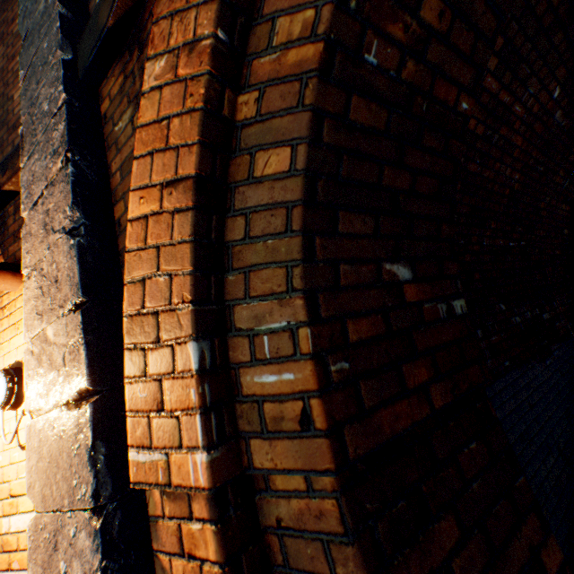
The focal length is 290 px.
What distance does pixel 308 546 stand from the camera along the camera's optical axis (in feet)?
2.44

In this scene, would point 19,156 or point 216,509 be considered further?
point 19,156

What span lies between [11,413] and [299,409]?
7.28 feet

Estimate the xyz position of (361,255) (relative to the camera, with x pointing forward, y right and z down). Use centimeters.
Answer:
(91, 24, -10)

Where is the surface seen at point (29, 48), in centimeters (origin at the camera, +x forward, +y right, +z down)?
(204, -183, -169)

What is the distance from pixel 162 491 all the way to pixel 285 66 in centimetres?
132

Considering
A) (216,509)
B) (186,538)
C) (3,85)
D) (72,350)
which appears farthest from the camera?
(3,85)

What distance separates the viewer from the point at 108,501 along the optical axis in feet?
3.36

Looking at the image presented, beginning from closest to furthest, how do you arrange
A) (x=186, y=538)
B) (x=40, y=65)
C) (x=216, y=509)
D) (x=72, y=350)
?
(x=216, y=509)
(x=186, y=538)
(x=72, y=350)
(x=40, y=65)

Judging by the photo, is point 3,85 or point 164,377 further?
point 3,85

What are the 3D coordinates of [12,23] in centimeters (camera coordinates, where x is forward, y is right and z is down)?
(298, -285, -273)

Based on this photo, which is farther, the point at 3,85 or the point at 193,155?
the point at 3,85

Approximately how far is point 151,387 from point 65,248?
0.89 meters

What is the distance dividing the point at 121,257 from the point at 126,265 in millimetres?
445

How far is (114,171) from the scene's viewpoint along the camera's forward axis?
156 cm

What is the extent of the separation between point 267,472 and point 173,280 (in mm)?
618

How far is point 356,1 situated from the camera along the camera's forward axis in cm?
74

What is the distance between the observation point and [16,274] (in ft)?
6.70

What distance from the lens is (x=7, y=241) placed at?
227 cm

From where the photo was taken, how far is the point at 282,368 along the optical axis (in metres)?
0.78

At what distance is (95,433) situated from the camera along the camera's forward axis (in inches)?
42.0

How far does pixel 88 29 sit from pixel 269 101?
5.51 feet

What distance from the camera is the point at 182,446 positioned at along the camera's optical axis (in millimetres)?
816
